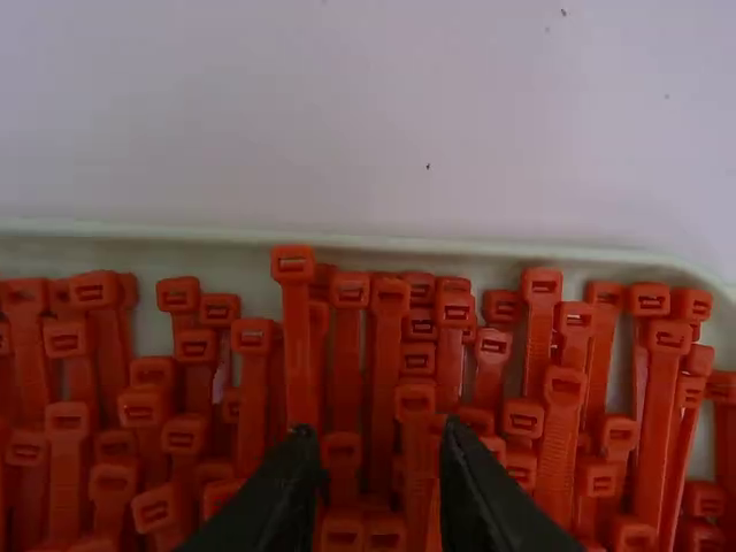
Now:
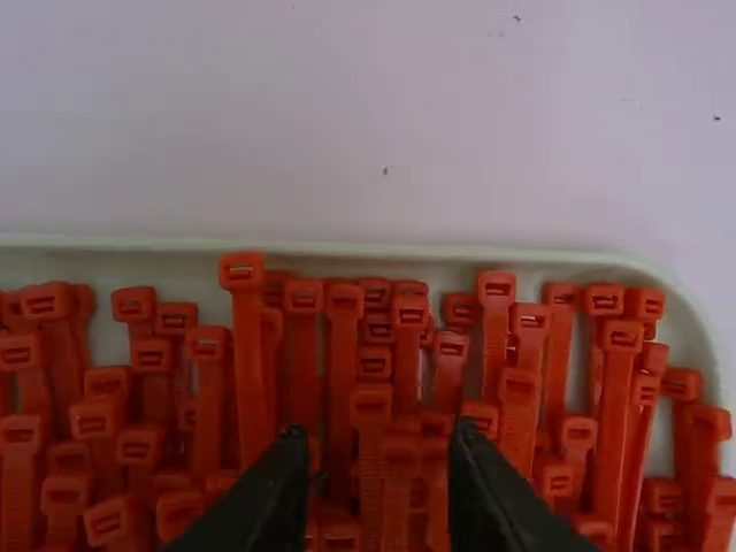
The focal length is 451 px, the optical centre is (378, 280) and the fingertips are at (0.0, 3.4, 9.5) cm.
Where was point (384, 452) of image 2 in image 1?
[429, 448]
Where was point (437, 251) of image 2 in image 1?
[481, 247]
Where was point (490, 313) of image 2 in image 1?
[536, 311]
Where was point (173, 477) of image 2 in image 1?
[216, 467]
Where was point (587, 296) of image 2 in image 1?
[632, 295]
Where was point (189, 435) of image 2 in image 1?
[232, 426]
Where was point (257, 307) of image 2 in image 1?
[306, 300]
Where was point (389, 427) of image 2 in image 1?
[433, 423]
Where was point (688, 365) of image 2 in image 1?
[731, 368]
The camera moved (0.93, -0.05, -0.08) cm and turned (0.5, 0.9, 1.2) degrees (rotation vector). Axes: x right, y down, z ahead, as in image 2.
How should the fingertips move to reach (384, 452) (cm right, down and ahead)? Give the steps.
Match in image 1: (429, 448)
Lens distortion: small
With the camera's turn undone = (429, 448) rotated by (-0.5, -0.9, -1.2) degrees = (426, 451)
Parallax in x = 426 - 384 = 42 px
Pixels from centre = 426 - 378 = 48 px
Depth = (focal length · move right - pixels from centre · move ahead) / parallax = (451 · 0.93 - 48 · (-0.08)) / 42 = (419.43 - (-3.84)) / 42 = 423.27 / 42 = 10.1 cm
Right of the camera = (x - centre x) · depth / focal length = (384 - 378) · 10.1 / 451 = 0.1 cm
Down from the camera = (y - centre y) · depth / focal length = (452 - 280) · 10.1 / 451 = 3.9 cm
From the fingertips = (right, down, depth) - fingertips = (0.1, 3.9, 10.1) - (0.0, 3.4, 9.5) = (0.1, 0.5, 0.6) cm
Between the fingers? yes
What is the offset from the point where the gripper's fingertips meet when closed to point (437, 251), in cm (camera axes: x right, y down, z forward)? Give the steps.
Match in image 1: (481, 247)
Lens distortion: small
With the camera's turn undone = (481, 247) rotated by (-0.5, -0.9, -1.2) degrees = (473, 249)
Parallax in x = 473 - 437 = 36 px
Pixels from centre = 473 - 378 = 95 px
Depth = (focal length · move right - pixels from centre · move ahead) / parallax = (451 · 0.93 - 95 · (-0.08)) / 36 = (419.43 - (-7.6)) / 36 = 427.03 / 36 = 11.9 cm
Right of the camera = (x - centre x) · depth / focal length = (437 - 378) · 11.9 / 451 = 1.6 cm
Down from the camera = (y - centre y) · depth / focal length = (251 - 280) · 11.9 / 451 = -0.8 cm
From the fingertips = (right, down, depth) - fingertips = (1.6, -0.8, 11.9) - (0.0, 3.4, 9.5) = (1.6, -4.2, 2.4) cm
Between the fingers? no
